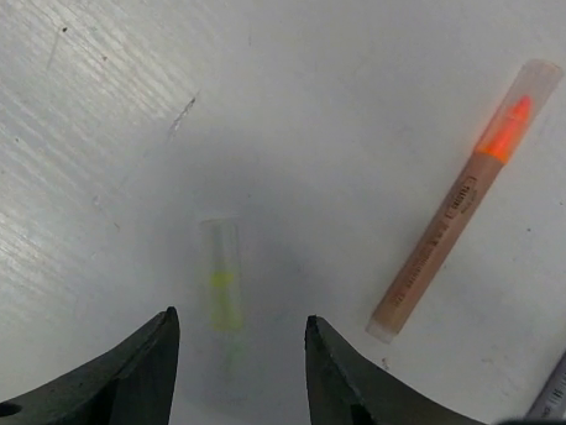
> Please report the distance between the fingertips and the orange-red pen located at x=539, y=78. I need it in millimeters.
146 millimeters, roughly.
